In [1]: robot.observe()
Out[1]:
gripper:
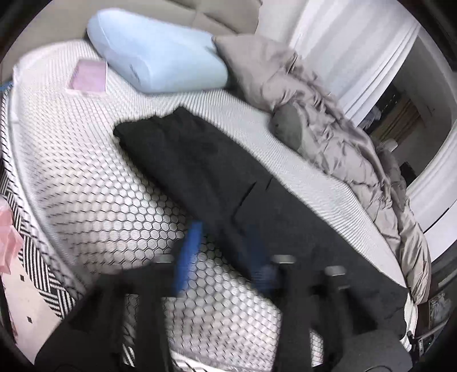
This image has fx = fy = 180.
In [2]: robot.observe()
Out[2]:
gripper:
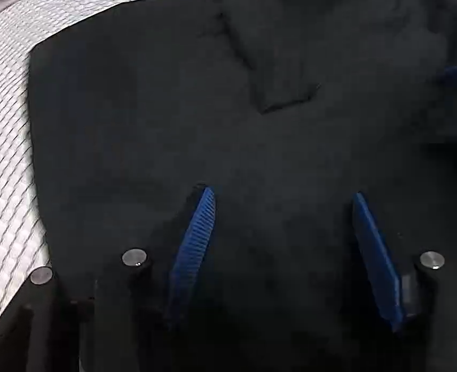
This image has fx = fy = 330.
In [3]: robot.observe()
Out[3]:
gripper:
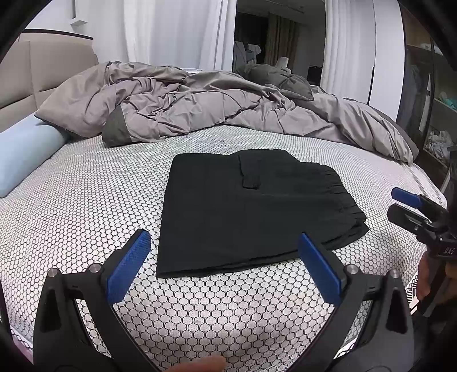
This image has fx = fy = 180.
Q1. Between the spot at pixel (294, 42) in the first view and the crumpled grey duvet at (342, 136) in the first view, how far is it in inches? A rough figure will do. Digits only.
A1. 62

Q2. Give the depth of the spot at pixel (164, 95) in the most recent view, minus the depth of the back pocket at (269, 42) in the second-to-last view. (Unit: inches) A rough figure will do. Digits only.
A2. 20

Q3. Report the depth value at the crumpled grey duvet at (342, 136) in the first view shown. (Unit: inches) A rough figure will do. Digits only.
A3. 28

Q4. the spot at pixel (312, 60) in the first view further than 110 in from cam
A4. No

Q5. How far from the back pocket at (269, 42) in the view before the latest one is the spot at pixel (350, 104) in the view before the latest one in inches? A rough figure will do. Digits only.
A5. 2

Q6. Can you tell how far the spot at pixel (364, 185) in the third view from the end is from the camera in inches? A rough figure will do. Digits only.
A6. 26

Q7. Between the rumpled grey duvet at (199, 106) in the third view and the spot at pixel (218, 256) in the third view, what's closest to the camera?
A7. spot at pixel (218, 256) in the third view

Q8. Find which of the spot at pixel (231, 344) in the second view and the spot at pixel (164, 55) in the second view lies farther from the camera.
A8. spot at pixel (164, 55) in the second view

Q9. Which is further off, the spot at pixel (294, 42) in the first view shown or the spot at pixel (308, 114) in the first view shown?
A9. spot at pixel (294, 42) in the first view shown

